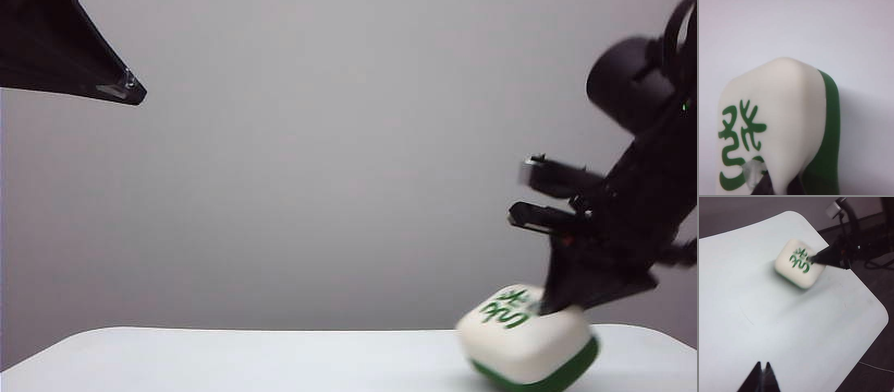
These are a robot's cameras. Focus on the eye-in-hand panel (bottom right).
1. In this image, is the foam mahjong near column 799, row 264 less than 17 centimeters from the tips of the fingers?
Nope.
